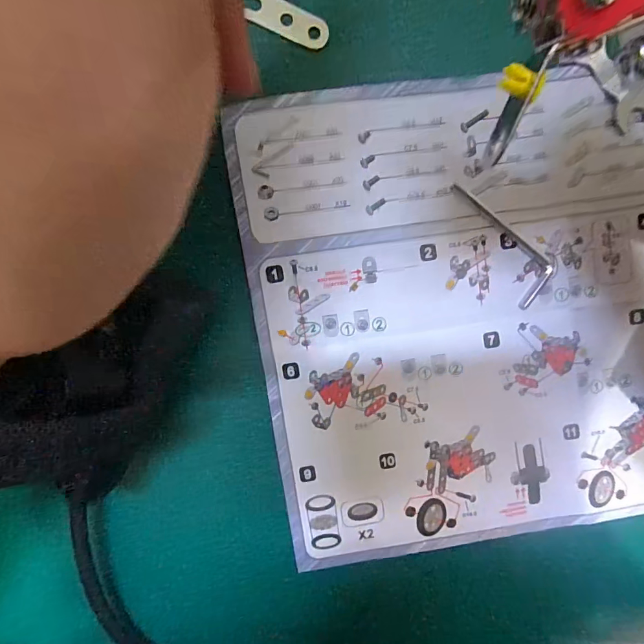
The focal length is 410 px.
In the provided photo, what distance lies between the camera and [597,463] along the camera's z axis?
6.04 inches

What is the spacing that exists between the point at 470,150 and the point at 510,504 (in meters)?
0.13

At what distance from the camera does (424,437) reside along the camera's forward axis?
153 mm

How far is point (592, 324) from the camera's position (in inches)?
5.98

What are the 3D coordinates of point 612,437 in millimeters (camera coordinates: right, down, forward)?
(113, 45, 154)

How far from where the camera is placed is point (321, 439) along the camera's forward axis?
153 mm

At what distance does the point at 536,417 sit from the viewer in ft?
0.50

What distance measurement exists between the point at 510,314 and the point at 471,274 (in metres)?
0.02

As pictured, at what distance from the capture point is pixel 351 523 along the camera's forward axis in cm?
15.4

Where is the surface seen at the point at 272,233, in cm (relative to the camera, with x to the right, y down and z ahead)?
(-1.7, -3.1, 14.6)

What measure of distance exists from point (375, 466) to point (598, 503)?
8.9 cm

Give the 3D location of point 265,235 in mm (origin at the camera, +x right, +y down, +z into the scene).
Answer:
(-20, -30, 146)

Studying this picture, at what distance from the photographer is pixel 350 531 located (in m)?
0.15

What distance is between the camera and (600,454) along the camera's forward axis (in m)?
0.15

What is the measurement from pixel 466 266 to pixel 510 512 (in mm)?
97

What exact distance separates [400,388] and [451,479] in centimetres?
4.1

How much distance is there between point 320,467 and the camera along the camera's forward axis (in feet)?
0.50

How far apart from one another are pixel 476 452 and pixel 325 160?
0.12m
